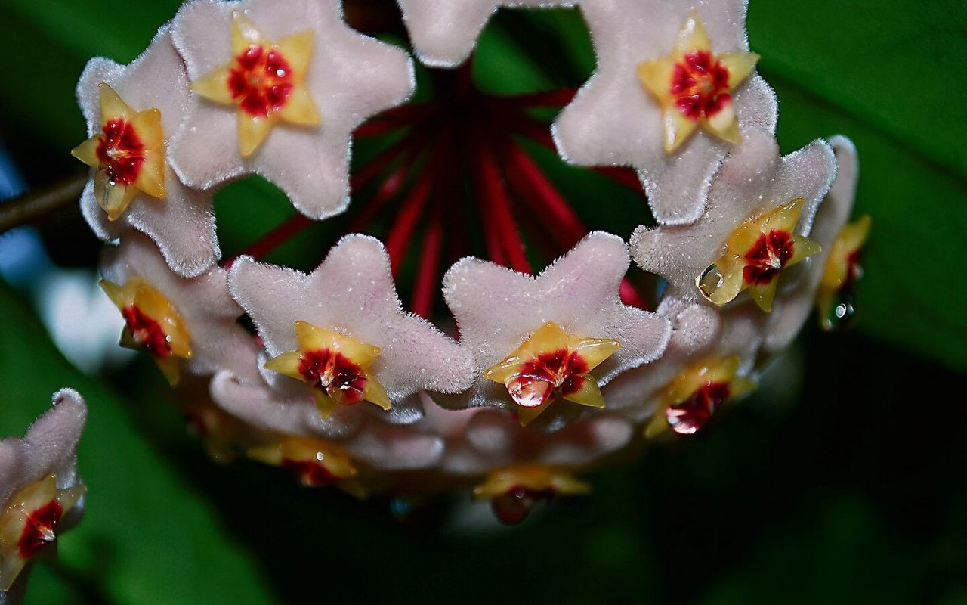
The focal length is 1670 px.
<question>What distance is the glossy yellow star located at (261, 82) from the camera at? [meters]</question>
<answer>0.094</answer>
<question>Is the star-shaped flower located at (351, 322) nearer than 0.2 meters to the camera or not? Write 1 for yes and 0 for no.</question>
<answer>1</answer>
